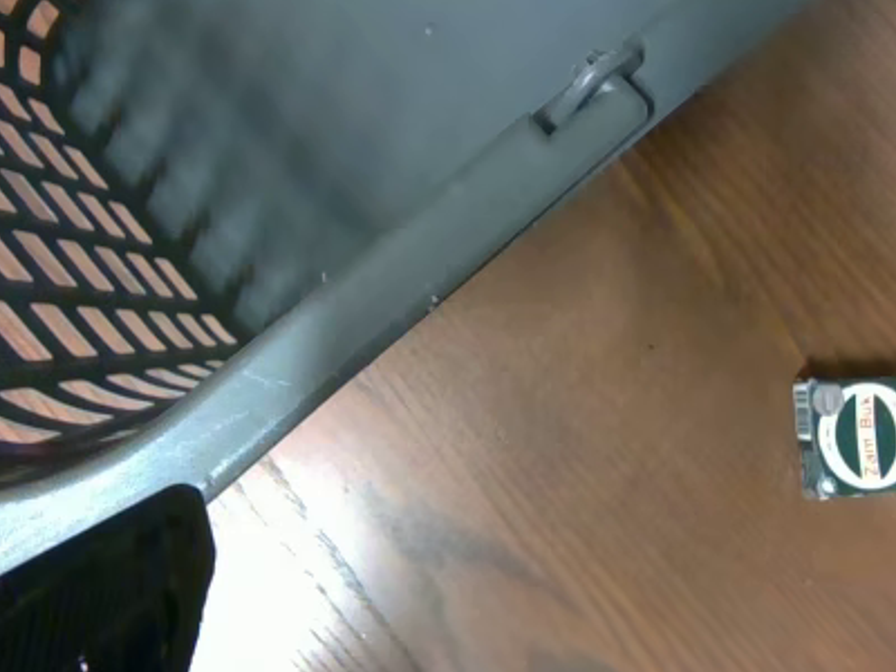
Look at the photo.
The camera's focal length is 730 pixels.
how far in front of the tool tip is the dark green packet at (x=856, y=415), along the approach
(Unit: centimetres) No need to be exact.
Approximately 25 cm

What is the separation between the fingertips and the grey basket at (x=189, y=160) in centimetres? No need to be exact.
Approximately 35 cm

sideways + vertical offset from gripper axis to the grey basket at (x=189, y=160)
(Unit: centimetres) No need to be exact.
19 cm to the left; 4 cm down

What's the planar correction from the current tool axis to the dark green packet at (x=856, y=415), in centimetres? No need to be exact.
16 cm to the right; 17 cm down

